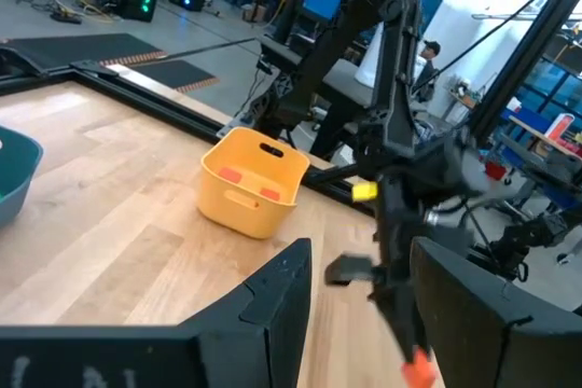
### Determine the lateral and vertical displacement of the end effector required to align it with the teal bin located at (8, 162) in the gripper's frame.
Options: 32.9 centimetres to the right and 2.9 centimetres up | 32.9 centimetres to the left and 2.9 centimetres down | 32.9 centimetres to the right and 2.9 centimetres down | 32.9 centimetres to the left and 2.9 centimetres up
32.9 centimetres to the left and 2.9 centimetres down

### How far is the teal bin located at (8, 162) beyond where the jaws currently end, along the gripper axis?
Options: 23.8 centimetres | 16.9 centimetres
23.8 centimetres

